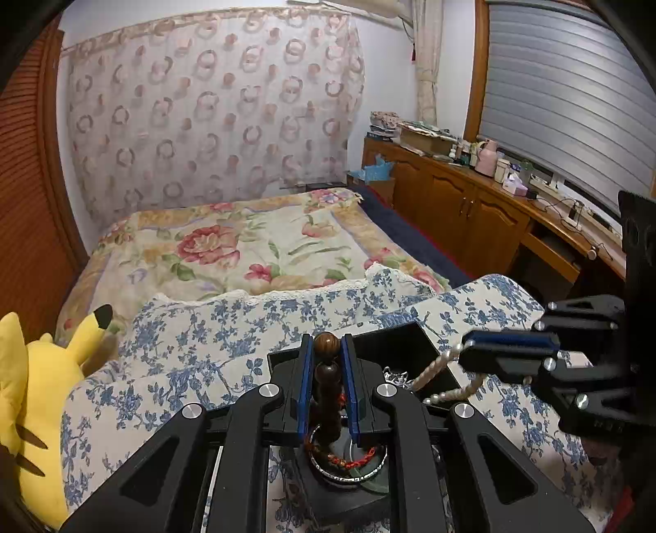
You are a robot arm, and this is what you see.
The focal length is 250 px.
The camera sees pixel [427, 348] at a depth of 192 millimeters.
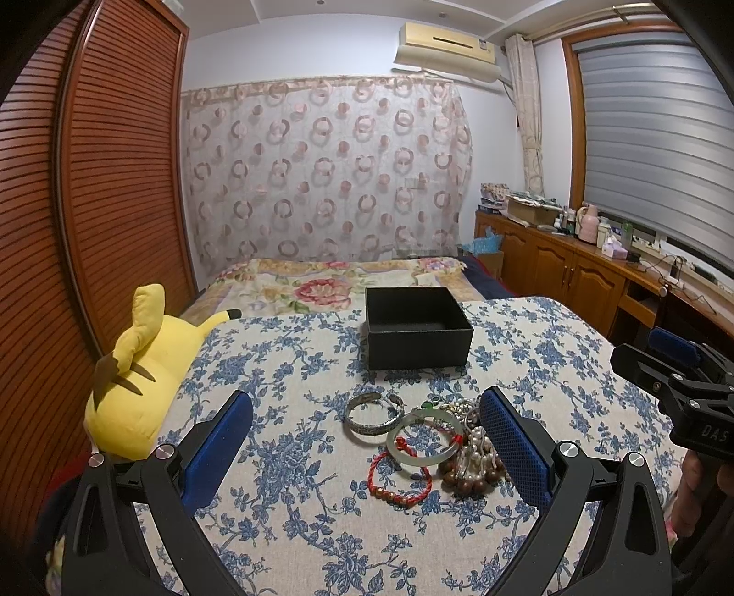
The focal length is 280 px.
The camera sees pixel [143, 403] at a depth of 385 millimeters.
